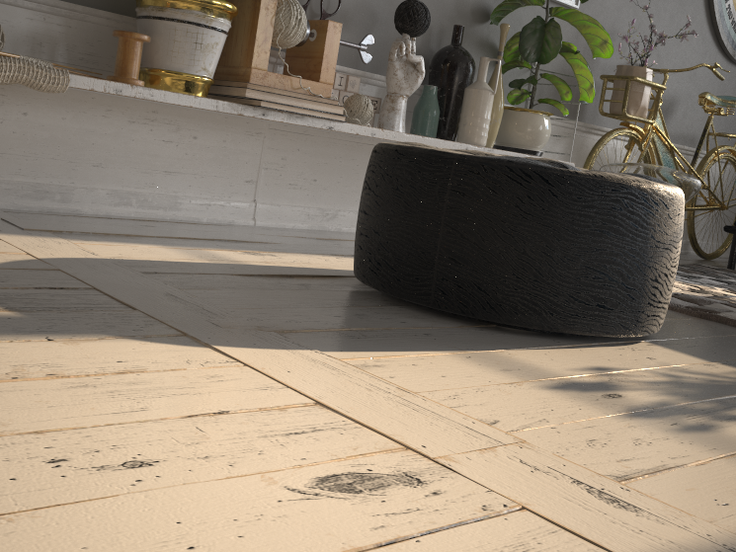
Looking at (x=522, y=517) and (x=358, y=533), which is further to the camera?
(x=522, y=517)

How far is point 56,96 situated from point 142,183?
0.38m

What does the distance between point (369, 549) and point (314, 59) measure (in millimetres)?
2229

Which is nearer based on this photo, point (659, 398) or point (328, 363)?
point (328, 363)

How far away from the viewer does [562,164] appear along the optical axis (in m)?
1.87

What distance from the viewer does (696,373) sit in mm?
1642

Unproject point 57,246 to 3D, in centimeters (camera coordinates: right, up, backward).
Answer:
(-68, 7, -191)

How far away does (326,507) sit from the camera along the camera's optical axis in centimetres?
79

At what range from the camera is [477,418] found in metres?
1.13

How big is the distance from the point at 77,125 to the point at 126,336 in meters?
1.45

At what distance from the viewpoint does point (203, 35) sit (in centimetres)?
236

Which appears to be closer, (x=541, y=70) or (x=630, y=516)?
(x=630, y=516)

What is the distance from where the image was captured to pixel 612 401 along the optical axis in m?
1.33

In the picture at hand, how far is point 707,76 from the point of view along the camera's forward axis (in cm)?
487

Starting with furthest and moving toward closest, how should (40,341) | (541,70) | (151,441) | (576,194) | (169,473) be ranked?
(541,70) → (576,194) → (40,341) → (151,441) → (169,473)

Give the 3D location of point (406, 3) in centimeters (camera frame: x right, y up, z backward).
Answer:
(14, 97, -304)

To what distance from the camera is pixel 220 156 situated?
285cm

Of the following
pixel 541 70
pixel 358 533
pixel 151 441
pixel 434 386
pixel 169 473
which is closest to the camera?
pixel 358 533

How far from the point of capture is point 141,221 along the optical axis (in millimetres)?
2592

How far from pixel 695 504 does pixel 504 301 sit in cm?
80

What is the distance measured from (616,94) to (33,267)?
10.2ft

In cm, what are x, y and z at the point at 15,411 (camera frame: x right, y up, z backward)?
(-36, -14, -89)

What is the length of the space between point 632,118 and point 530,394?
3.00 meters
